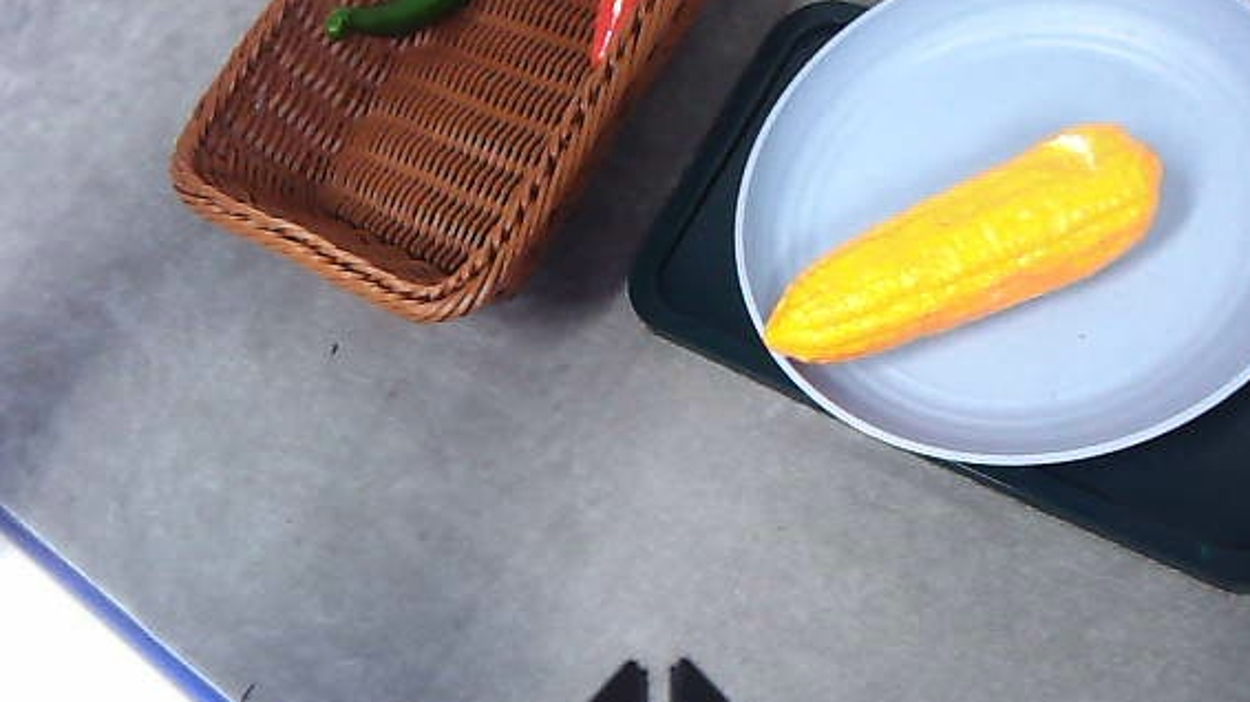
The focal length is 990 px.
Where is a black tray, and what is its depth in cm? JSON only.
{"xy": [1233, 497], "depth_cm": 31.8}
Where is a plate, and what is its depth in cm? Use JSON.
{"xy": [1021, 45], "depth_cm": 38.7}
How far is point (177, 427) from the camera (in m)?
0.48
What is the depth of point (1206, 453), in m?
0.32
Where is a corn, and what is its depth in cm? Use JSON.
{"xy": [1045, 219], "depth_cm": 32.2}
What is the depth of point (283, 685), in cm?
41.8
